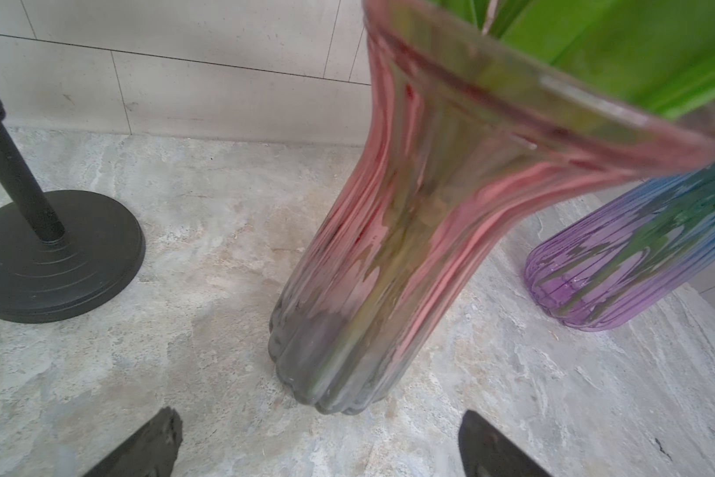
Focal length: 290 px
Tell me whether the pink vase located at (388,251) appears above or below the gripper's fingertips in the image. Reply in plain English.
In the image, the pink vase located at (388,251) is above the gripper's fingertips.
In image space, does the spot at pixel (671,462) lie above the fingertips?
No.
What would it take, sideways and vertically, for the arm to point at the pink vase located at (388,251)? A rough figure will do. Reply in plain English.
Go 28 mm to the right and 34 mm up.
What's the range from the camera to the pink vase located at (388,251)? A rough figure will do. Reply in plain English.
It's 119 mm away.
